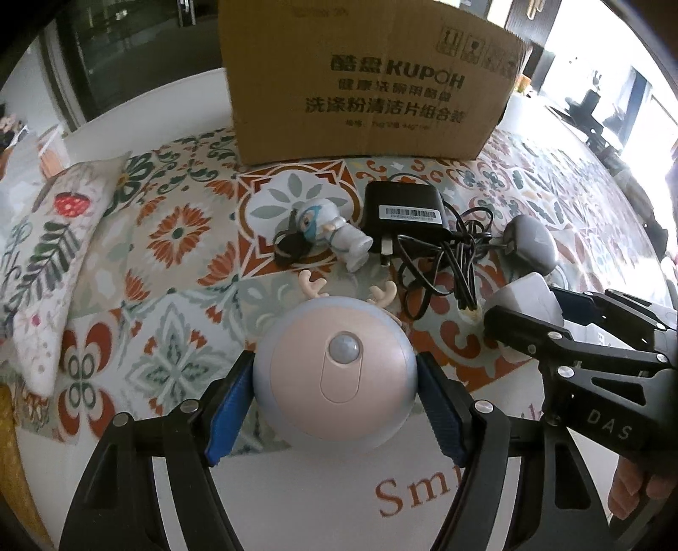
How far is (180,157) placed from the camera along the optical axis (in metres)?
0.20

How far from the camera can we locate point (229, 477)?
0.341 ft

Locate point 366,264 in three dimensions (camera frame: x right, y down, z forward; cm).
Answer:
(1.9, -1.5, 16.3)

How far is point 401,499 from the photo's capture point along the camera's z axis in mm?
105

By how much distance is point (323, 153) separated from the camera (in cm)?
19.5

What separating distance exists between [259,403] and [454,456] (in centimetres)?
7.6

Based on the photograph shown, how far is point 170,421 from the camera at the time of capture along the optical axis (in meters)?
0.06

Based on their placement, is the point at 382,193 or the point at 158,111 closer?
the point at 382,193

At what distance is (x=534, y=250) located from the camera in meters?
0.15

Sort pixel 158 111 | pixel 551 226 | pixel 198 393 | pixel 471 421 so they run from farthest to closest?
pixel 158 111
pixel 551 226
pixel 198 393
pixel 471 421

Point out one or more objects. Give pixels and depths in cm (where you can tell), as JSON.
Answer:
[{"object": "large cardboard box", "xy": [365, 81], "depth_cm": 13.6}, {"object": "round pink night light", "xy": [334, 374], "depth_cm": 9.2}, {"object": "small white figurine", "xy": [334, 237], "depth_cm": 14.3}, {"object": "leaf-print cushion", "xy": [42, 262]}]

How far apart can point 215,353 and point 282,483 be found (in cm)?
8.1

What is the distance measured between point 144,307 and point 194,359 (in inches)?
2.13

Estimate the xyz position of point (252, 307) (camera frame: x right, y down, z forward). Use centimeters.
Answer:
(-4.8, 1.1, 14.6)

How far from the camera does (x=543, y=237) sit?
157 millimetres

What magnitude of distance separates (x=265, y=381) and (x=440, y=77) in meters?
0.22

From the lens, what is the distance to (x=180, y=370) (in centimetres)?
12.6

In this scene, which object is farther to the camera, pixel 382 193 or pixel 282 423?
pixel 382 193
